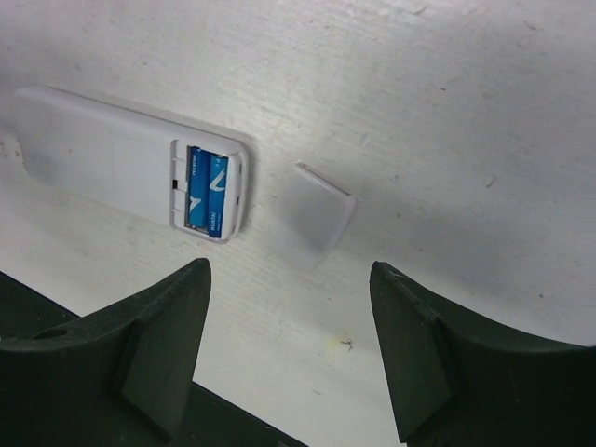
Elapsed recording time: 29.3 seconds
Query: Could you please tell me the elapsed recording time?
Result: The elapsed recording time is 29.3 seconds.
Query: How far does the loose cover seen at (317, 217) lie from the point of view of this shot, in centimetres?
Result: 18.2
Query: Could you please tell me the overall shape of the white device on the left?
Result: A long rectangle with rounded corners
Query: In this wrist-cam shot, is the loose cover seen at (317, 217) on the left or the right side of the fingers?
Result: right
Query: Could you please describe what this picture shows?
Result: A white handheld device, which looks like a remote control, lies on a pale, speckled surface with its battery compartment open and two blue batteries inside, next to a small white cover, with two black gripper fingers in the foreground.
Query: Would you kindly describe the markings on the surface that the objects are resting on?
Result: The pale surface is dotted with small dark specks and scuffs.
